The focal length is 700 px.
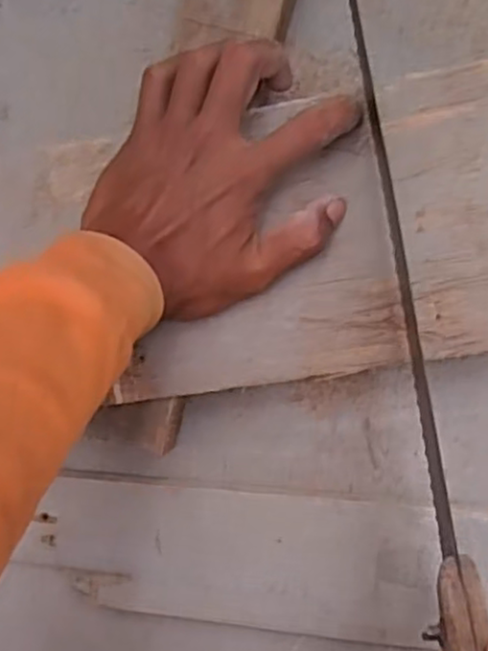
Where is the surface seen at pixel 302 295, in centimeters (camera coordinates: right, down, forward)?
(3.2, -1.5, 38.3)

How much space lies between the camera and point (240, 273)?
36.0 centimetres

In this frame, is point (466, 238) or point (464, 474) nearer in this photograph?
point (466, 238)

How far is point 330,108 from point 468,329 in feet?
0.434

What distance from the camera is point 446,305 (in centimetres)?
37.2

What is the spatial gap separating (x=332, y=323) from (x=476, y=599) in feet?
0.509

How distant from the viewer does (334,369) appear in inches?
15.07

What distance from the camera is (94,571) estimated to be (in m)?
0.420

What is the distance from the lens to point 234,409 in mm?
431

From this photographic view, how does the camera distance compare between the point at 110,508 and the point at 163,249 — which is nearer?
the point at 163,249

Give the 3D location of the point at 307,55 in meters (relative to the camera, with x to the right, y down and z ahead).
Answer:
(0.037, -0.158, 0.432)

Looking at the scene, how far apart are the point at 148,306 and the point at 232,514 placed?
147 millimetres

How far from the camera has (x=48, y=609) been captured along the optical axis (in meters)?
0.433

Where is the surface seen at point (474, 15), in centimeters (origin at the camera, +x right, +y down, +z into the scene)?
(13.2, -17.6, 42.4)

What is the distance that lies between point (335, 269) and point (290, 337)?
44mm

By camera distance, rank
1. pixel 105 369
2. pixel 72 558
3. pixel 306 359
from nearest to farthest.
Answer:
pixel 105 369
pixel 306 359
pixel 72 558

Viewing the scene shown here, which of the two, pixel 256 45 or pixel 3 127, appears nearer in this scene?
pixel 256 45

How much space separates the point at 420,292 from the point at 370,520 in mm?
133

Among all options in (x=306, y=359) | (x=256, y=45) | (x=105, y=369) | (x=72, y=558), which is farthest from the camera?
(x=72, y=558)

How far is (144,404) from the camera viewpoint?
0.399 meters

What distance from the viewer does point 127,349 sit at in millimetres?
305

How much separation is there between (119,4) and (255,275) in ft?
0.667

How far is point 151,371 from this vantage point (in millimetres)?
388
